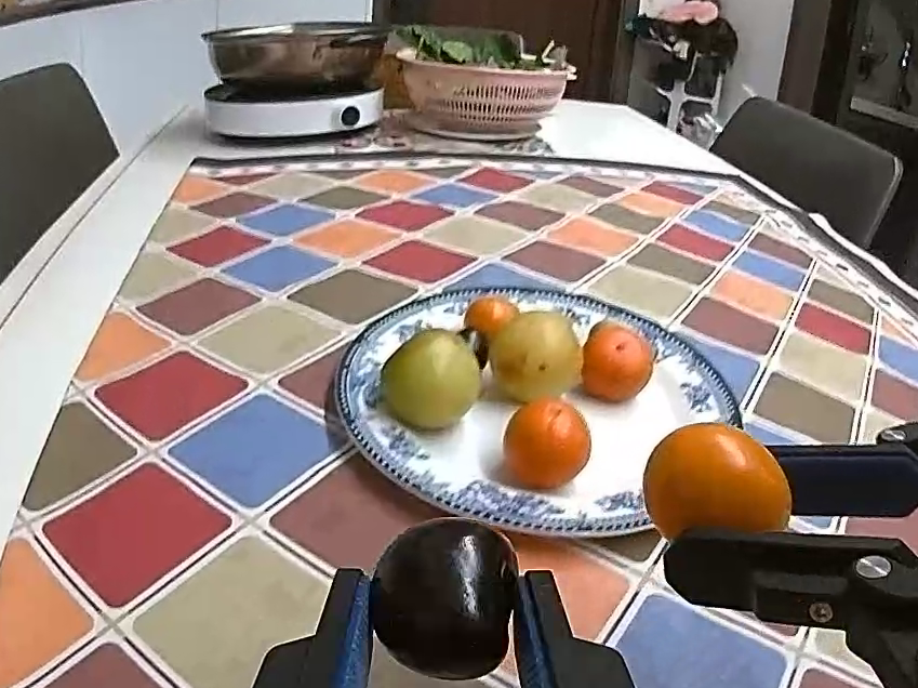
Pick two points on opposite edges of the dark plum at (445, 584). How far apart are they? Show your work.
Physical size ≈ 2.9 cm
Opposite edges: (426, 676), (460, 519)
Apparent size = sqrt((460 - 426)^2 + (676 - 519)^2) = 161 px
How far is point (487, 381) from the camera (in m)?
0.369
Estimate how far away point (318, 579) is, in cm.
25.7
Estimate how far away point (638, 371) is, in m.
0.348
